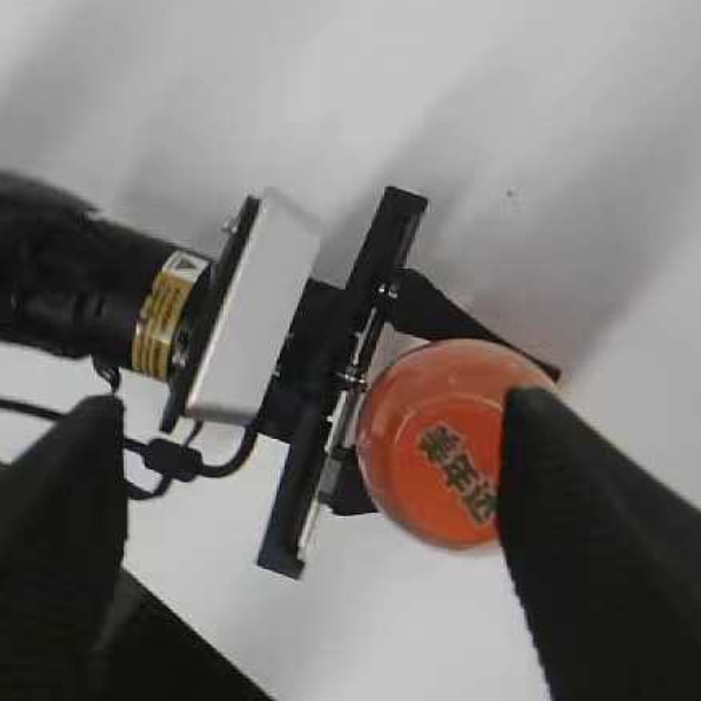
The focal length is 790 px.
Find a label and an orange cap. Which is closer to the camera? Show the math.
Label: at (182, 270), depth ≈ 31.3 cm
Orange cap: at (428, 444), depth ≈ 16.4 cm
Comparison: 16.4 < 31.3
Closer to the camera: orange cap
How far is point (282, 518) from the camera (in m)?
0.311
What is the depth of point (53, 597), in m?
0.090
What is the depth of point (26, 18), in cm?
47.1
